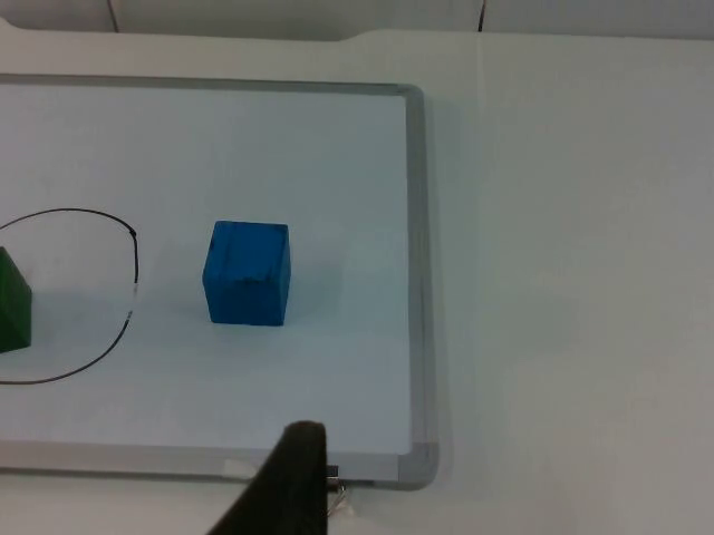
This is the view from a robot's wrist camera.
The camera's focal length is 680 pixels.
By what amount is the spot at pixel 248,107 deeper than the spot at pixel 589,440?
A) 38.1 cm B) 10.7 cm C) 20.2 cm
C)
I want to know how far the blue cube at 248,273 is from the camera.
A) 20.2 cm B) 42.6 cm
B)
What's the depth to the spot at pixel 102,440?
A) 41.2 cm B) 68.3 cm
A)
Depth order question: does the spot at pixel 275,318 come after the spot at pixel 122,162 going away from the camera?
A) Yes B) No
B)
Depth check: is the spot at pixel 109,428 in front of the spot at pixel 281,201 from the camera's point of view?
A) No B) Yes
B)
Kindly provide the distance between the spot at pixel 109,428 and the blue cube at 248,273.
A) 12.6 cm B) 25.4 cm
A)
